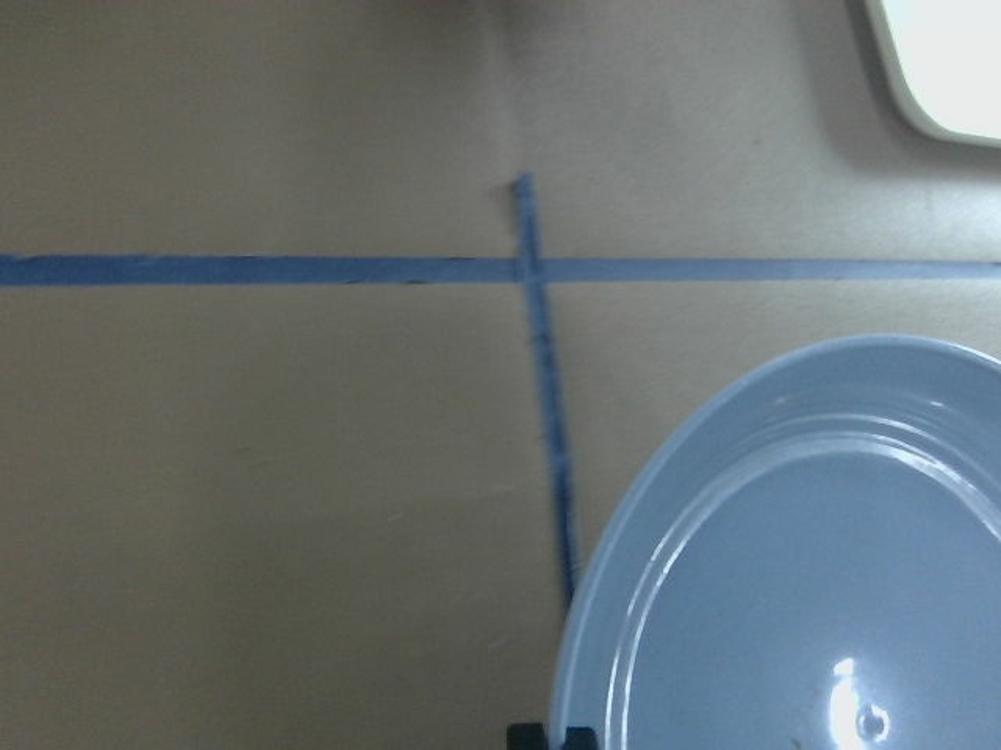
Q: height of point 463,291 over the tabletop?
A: 0.000 metres
